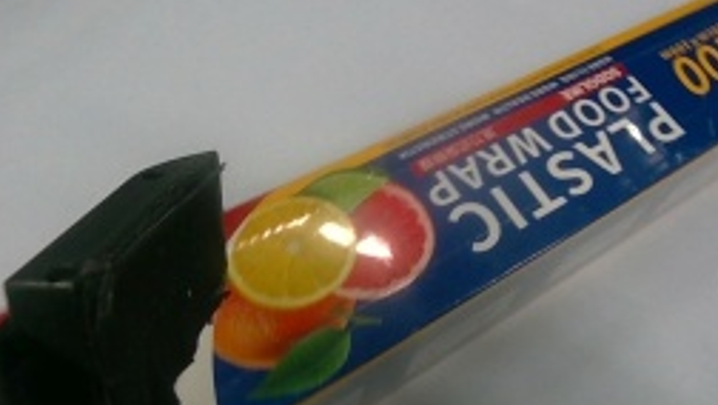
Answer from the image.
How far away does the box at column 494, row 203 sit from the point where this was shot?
around 16.4 cm
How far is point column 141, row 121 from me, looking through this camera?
around 23.6 cm
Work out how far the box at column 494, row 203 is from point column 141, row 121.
around 14.0 cm
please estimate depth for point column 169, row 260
around 8.1 cm
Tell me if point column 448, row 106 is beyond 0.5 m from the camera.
nope
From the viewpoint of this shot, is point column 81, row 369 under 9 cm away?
yep
